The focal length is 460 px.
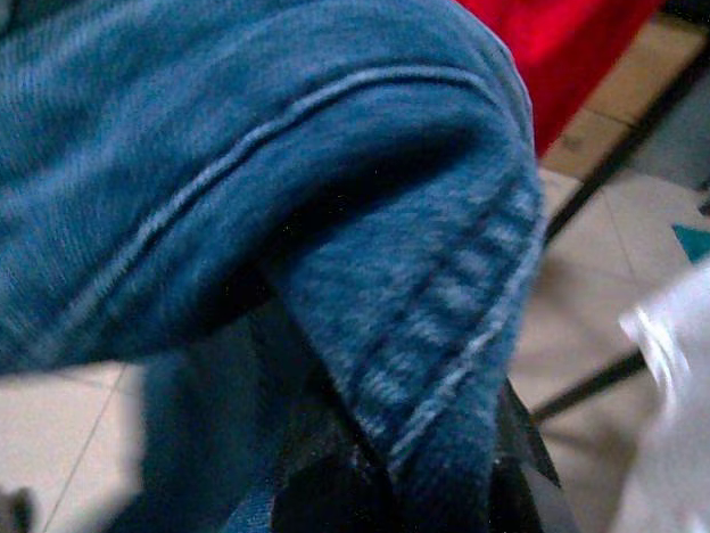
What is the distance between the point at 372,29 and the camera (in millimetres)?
64

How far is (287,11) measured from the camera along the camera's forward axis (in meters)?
0.065

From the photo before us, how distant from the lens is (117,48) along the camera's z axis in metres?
0.065

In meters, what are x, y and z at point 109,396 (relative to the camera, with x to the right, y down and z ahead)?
(-0.397, 0.210, 0.733)

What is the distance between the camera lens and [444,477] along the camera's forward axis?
0.057m

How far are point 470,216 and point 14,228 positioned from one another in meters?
0.066

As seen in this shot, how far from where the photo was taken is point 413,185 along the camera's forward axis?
0.204 ft

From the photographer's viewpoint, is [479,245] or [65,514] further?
[65,514]

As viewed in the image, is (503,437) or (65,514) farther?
(65,514)

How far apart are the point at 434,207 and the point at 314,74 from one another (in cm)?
2.4

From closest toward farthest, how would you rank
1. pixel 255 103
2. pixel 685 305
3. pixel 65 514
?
pixel 255 103
pixel 685 305
pixel 65 514

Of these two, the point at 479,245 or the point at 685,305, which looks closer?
the point at 479,245

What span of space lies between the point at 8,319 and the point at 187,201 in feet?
0.112

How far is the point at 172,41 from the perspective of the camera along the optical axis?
65 millimetres

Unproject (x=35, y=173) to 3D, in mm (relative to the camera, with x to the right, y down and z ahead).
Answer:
(-48, -14, 67)

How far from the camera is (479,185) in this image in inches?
2.46

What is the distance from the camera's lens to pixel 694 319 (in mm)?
338

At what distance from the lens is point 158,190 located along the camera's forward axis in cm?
6.2

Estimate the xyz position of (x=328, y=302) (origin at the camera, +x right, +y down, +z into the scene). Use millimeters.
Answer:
(-4, 5, 61)

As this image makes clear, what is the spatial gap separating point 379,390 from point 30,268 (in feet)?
0.175

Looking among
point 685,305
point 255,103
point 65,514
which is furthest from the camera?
point 65,514

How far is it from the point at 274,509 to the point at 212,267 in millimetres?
33

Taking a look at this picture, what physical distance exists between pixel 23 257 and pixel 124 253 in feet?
0.054
